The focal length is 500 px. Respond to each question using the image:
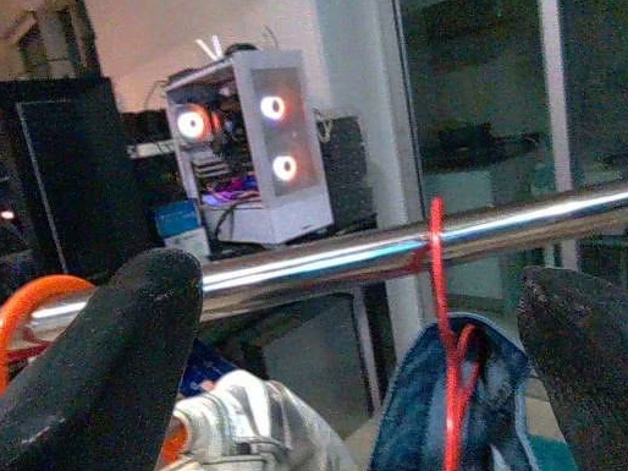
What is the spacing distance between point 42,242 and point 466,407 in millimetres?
766

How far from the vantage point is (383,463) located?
30.5cm

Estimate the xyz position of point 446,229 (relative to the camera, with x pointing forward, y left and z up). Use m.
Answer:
(0.220, -0.059, 0.003)

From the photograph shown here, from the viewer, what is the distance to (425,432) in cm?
30.5

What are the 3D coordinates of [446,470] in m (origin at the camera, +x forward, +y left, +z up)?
(0.270, -0.073, -0.129)

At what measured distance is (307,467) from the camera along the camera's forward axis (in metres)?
0.336

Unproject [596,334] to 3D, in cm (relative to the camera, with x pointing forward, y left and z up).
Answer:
(7.4, -4.3, -1.5)

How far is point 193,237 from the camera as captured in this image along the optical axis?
1093 millimetres

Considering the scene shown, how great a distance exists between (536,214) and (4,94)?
2.756ft

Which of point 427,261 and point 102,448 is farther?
point 427,261

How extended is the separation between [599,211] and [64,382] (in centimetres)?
23.6

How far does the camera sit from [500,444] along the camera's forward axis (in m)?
0.269

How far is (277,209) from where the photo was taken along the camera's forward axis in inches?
43.41

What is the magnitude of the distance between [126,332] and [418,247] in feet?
0.546

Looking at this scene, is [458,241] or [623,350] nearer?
[623,350]

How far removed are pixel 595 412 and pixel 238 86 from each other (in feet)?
3.466

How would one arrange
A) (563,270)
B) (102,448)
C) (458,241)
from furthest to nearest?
(458,241) → (563,270) → (102,448)

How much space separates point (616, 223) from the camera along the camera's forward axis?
0.766 feet

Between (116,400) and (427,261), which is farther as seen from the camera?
(427,261)

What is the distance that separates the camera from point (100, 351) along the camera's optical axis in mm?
66

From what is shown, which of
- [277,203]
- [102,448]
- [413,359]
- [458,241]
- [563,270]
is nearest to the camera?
[102,448]

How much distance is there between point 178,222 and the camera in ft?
3.512

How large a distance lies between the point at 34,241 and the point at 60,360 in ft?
2.853
